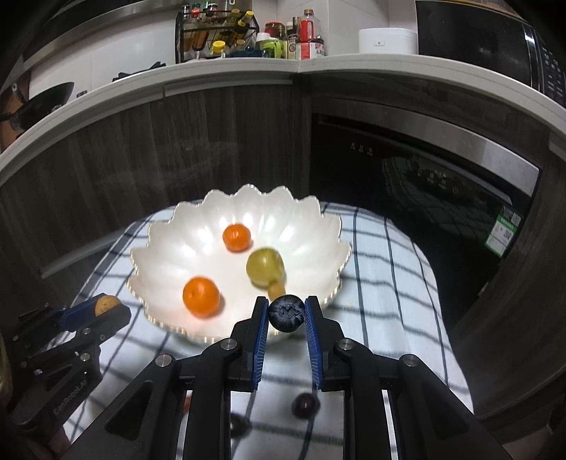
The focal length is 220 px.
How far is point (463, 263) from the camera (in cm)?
32.3
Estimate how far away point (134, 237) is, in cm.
36.8
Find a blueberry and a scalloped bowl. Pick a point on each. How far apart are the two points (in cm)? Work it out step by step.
Blueberry: pixel (286, 312), depth ≈ 11.4 cm
Scalloped bowl: pixel (185, 246), depth ≈ 32.7 cm
Difference across the image ≈ 16.4 cm
Depth difference = 32.7 - 11.4 = 21.3 cm
Distance = √(difference across the image² + depth difference²) = √(16.4² + 21.3²) = 26.9 cm
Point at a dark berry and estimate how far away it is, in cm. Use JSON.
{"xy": [305, 406], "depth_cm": 14.9}
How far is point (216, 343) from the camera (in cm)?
7.8
